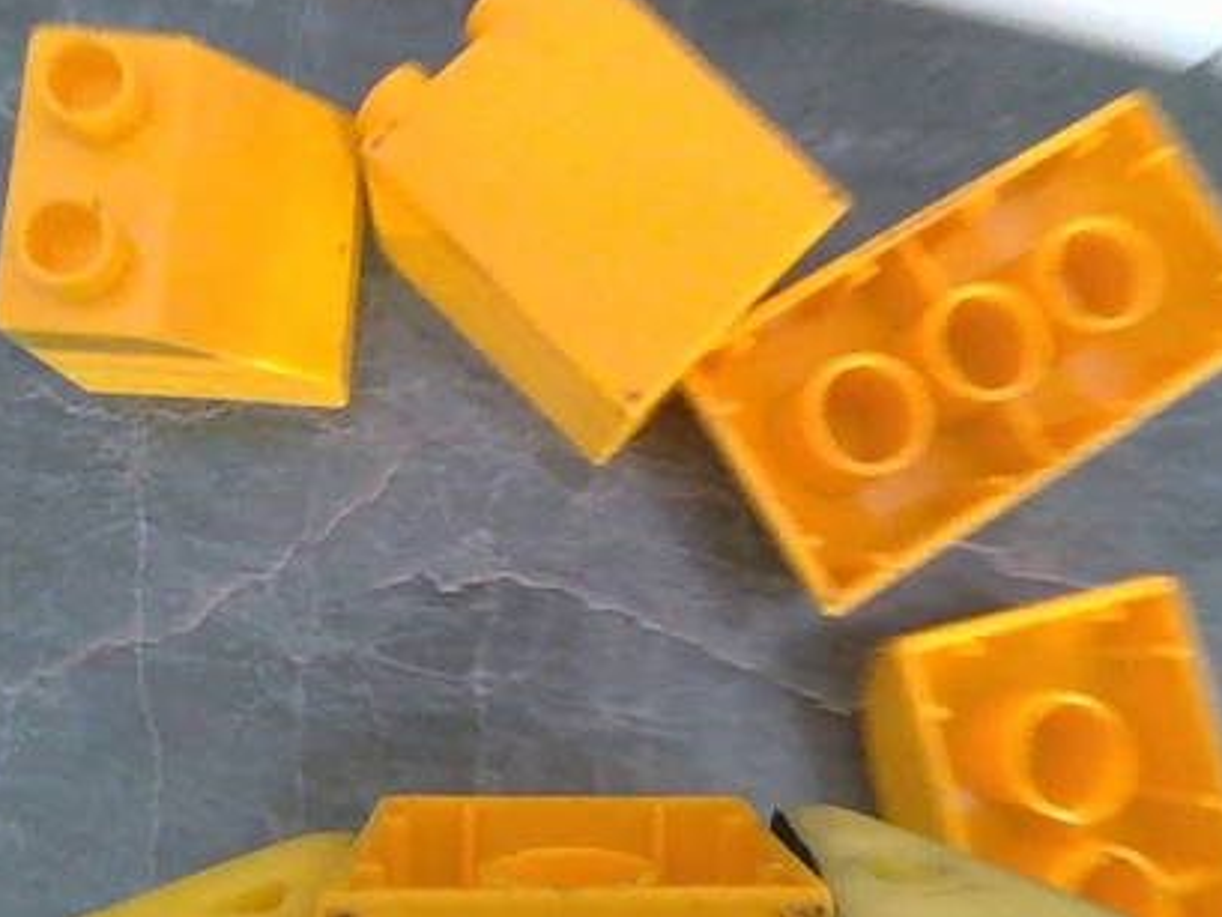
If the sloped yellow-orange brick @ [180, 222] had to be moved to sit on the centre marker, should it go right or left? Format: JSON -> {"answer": "right"}
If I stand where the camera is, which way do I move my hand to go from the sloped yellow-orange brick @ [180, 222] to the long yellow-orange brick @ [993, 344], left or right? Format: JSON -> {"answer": "right"}
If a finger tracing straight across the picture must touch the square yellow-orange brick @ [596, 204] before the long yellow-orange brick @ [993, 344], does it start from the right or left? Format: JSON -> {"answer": "left"}
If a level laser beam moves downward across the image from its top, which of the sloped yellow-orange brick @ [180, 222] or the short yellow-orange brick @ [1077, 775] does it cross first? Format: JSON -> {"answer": "the sloped yellow-orange brick"}
